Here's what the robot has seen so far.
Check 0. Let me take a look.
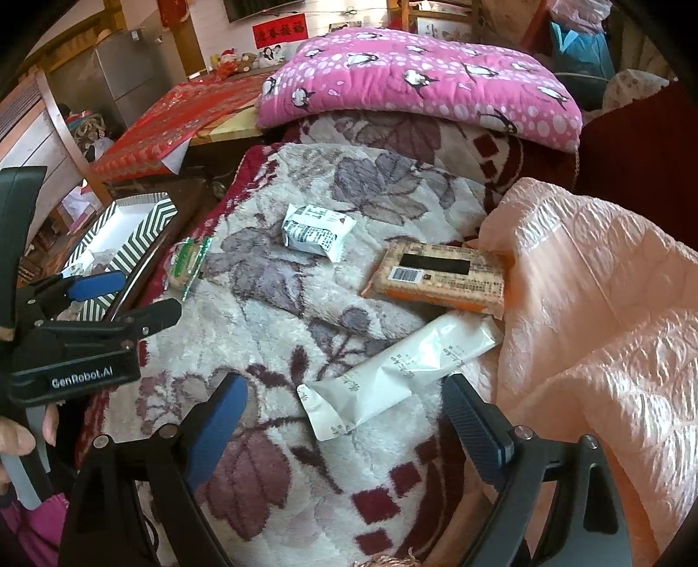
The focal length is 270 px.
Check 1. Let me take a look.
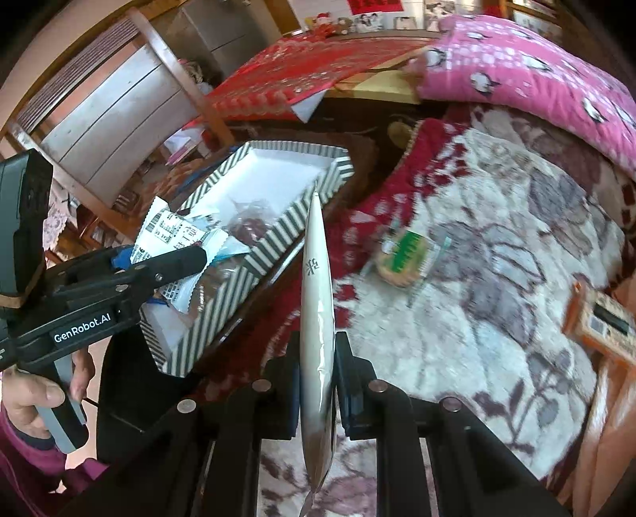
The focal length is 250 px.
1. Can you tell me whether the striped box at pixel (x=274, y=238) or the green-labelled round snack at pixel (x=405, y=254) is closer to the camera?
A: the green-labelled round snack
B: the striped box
A
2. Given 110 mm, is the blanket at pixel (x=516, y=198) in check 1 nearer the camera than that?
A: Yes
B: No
B
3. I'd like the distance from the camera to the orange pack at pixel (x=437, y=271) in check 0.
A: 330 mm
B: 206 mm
B
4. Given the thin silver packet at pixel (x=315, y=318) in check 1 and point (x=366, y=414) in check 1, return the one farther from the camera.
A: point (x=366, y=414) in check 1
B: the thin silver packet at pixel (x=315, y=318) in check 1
B
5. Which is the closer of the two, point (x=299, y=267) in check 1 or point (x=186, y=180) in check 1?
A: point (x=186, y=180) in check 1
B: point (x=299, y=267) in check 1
B
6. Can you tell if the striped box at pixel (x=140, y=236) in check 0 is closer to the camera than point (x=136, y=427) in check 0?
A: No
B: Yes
A
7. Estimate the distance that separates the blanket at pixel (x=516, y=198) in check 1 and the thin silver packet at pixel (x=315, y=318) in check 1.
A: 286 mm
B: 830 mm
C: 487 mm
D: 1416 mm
A
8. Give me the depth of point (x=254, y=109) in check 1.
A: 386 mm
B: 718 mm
B
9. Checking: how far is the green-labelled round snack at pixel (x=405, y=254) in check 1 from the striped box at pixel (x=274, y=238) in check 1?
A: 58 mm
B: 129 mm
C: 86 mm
B
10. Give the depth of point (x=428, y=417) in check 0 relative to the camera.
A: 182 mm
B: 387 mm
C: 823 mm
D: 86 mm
A
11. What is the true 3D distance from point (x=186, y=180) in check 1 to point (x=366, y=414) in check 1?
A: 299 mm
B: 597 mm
B
